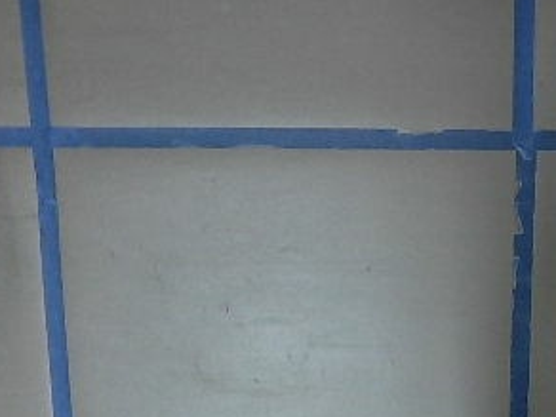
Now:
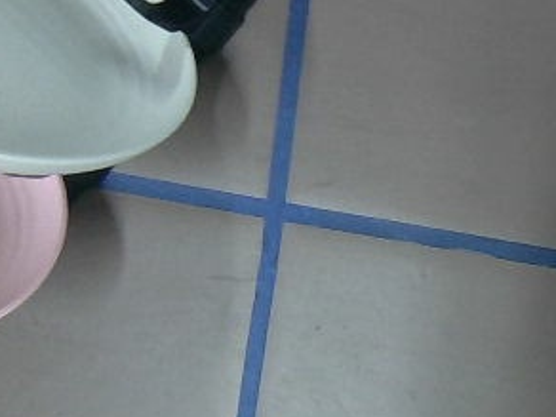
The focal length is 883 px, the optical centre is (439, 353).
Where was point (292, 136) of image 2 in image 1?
[41, 53]
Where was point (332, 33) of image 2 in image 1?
out of view
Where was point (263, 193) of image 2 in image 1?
[25, 121]
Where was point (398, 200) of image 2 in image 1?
[168, 104]
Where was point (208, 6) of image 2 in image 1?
out of view
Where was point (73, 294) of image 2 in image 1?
out of view
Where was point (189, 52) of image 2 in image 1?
out of view
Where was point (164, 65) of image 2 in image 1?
out of view
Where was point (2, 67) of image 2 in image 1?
out of view
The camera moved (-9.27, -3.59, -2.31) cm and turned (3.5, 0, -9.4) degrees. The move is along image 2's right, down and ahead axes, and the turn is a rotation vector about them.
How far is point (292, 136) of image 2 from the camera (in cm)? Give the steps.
In image 1: (41, 53)
Lens distortion: small
Corrected for the turn = (41, 53) rotated by (-3.5, 0, 9.4) degrees = (98, 53)
Shift in x = 98 − 292 = -194 px
Pixels from centre = 98 − 439 = -341 px
Depth = (focal length × move right − pixels from centre × move ahead) / shift = (883 × (-9.27) − (-341) × (-2.31)) / (-194) = (-8185.41 − 787.71) / (-194) = -8973.12 / (-194) = 46.3 cm
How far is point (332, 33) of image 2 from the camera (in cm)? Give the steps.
In image 1: out of view, so can't triangulate
Estimated depth ≈ 45.8 cm
